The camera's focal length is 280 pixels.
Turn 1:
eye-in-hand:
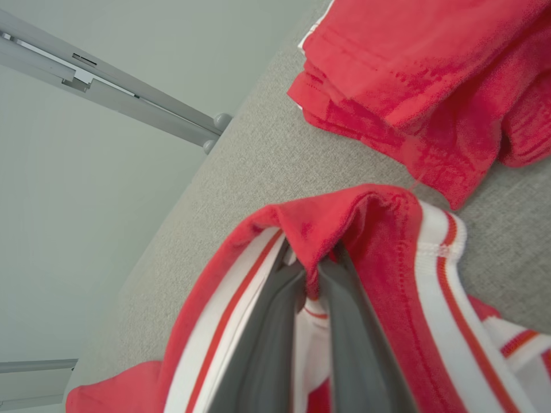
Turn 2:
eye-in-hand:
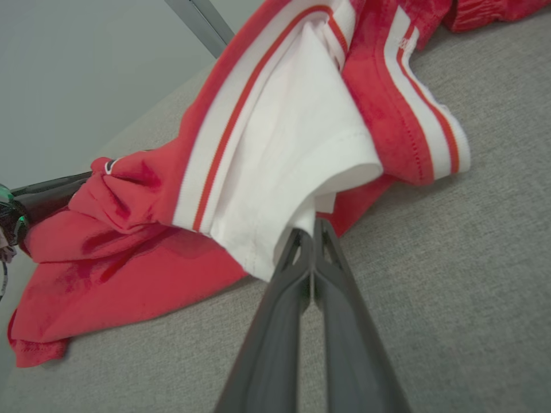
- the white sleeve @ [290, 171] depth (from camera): 9.7 cm
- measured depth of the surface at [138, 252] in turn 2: 20.4 cm
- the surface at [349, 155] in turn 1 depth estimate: 15.2 cm
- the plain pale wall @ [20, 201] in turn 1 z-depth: 57.9 cm
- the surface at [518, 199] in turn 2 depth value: 10.0 cm
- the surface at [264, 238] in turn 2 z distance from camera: 10.1 cm
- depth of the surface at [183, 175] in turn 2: 12.7 cm
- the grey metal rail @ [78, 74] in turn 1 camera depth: 48.1 cm
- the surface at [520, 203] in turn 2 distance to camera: 9.9 cm
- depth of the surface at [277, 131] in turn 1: 21.1 cm
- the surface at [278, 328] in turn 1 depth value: 6.5 cm
